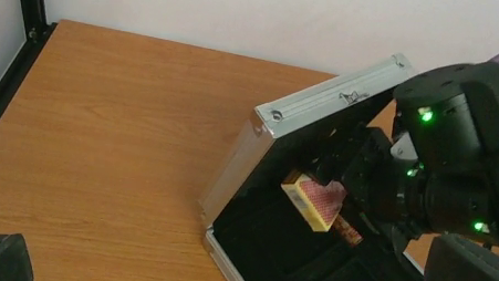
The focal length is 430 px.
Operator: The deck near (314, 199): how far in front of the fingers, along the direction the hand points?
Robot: Around 28.7 centimeters forward.
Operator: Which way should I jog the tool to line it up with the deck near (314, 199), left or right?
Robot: Right, no doubt.
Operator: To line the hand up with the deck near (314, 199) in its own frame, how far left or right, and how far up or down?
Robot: It's 8.9 centimeters right and 20.1 centimeters down in the gripper's frame.
